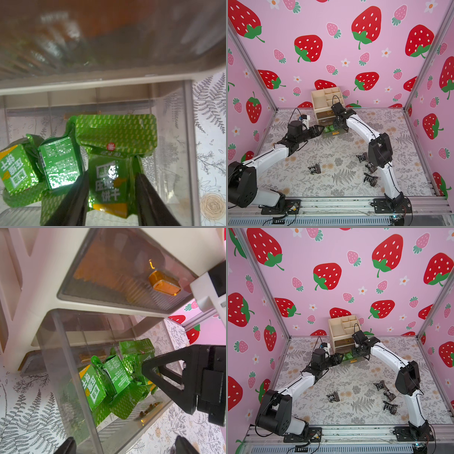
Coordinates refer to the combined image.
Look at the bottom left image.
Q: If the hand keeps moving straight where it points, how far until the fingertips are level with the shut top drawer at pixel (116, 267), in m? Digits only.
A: 0.058
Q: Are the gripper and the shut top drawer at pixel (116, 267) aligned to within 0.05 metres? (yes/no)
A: No
